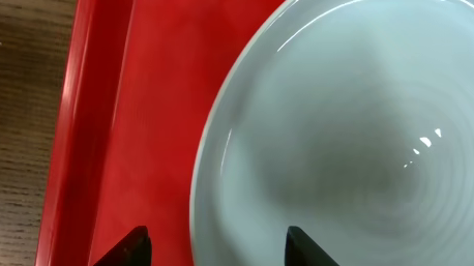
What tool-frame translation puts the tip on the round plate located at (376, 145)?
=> right: 6.6 centimeters; up: 0.2 centimeters; forward: 5.3 centimeters
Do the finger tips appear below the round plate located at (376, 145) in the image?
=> yes
